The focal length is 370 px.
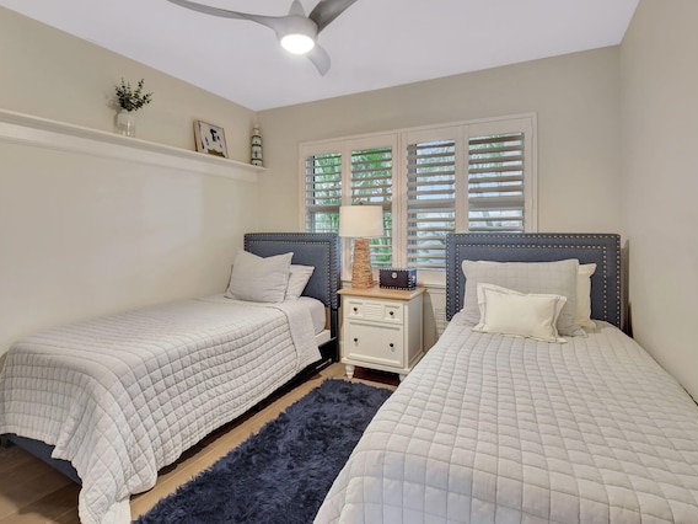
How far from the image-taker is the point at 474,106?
9.54 ft

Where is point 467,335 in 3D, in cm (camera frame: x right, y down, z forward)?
(66, 41, 203)

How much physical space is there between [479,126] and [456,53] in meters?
0.56

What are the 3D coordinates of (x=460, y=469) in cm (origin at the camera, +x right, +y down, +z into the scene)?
(28, 51, 90)

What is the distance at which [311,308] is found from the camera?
304 centimetres

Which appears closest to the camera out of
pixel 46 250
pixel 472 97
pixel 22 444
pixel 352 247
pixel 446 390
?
pixel 446 390

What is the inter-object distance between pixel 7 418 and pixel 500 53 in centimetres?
372

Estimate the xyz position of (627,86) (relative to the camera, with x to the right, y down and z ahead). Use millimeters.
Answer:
(1776, -1116, 2317)

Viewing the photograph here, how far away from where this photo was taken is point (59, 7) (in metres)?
2.12

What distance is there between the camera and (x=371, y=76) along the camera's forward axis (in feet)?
9.91

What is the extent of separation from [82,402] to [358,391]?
5.50 ft

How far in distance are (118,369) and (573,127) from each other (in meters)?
3.19

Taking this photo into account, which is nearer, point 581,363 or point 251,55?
point 581,363

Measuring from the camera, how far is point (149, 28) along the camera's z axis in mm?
2342

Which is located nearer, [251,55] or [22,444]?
[22,444]

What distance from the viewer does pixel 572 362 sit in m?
1.62

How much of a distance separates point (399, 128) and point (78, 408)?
2885 millimetres

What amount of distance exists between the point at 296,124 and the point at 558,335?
9.71 ft

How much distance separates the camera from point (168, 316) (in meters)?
2.48

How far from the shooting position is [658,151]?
178cm

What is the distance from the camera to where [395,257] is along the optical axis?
323cm

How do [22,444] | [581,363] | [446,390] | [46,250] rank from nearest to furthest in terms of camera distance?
[446,390], [581,363], [22,444], [46,250]

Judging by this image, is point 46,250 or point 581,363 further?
point 46,250
